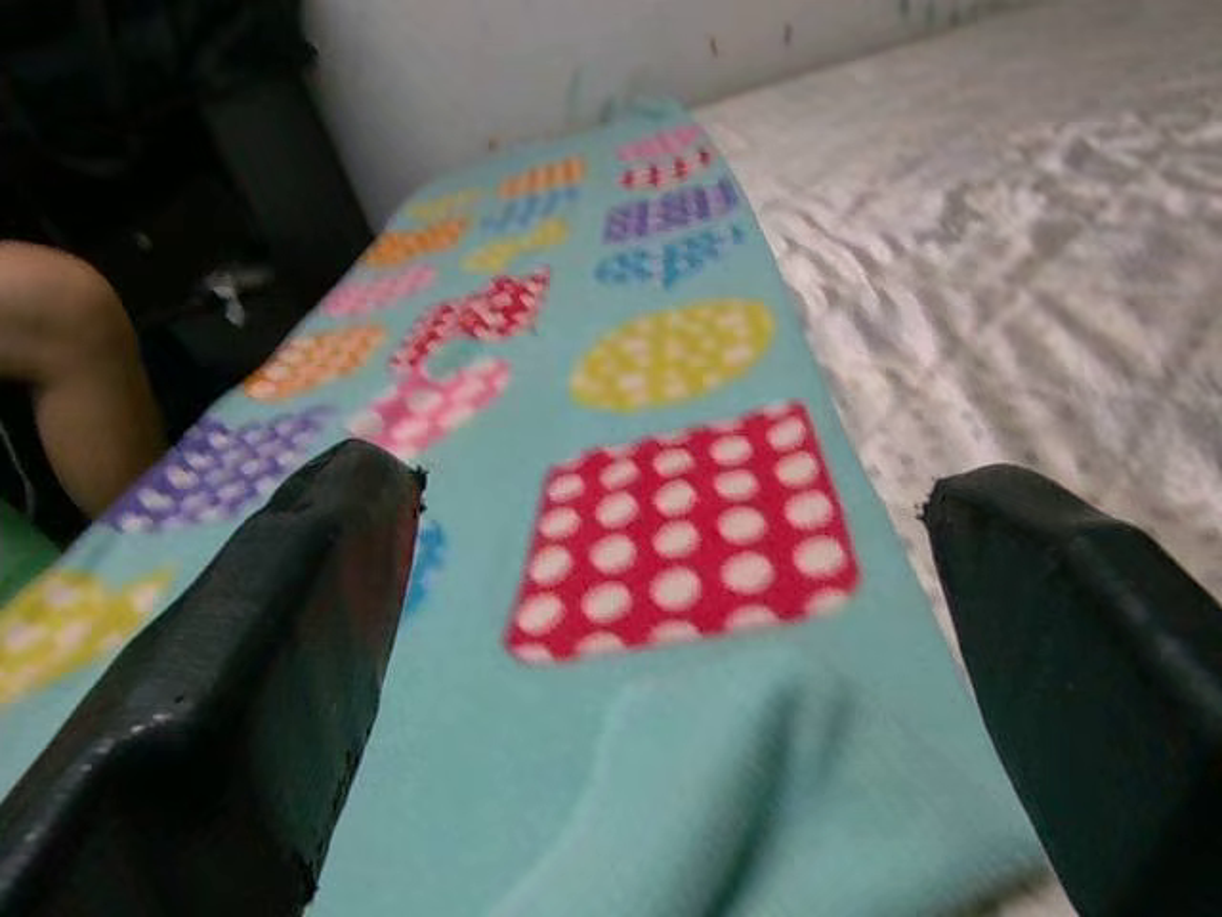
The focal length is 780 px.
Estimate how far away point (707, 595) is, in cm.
28.8
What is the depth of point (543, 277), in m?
0.690
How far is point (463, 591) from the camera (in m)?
0.333
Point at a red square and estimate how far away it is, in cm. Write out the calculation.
Position in the image: (694, 533)
Edge pixels: (524, 577), (837, 501)
Apparent size = sqrt((837 - 524)**2 + (577 - 501)**2) = 322 px
True size ~ 13.3 cm
Distance from the camera = focal length * true size / apparent size = 780 * 13.3 / 322 = 32.2 cm
